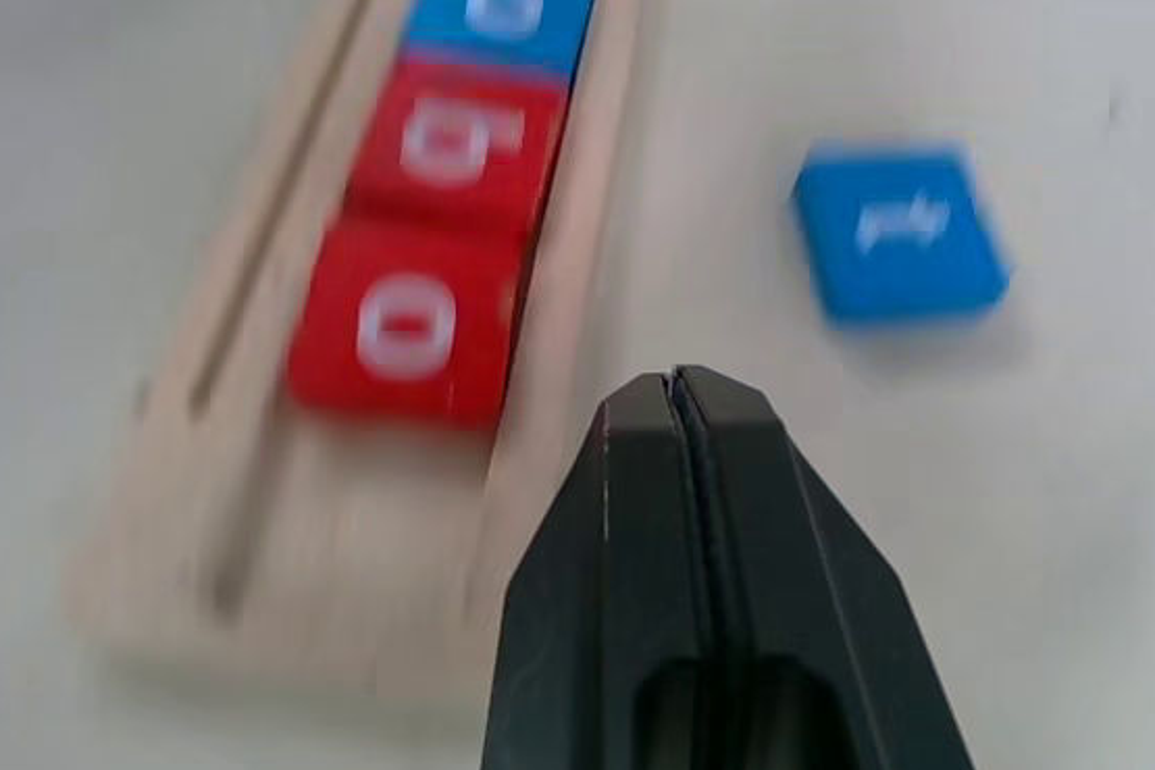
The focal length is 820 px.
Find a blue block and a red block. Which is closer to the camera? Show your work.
Blue block: at (900, 238), depth ~ 15.9 cm
Red block: at (404, 336), depth ~ 13.0 cm
Depths: 13.0 < 15.9
Closer: red block
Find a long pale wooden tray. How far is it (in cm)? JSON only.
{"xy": [279, 540], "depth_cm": 13.3}
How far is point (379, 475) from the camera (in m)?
0.14
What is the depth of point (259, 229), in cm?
15.5
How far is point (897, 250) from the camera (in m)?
0.16
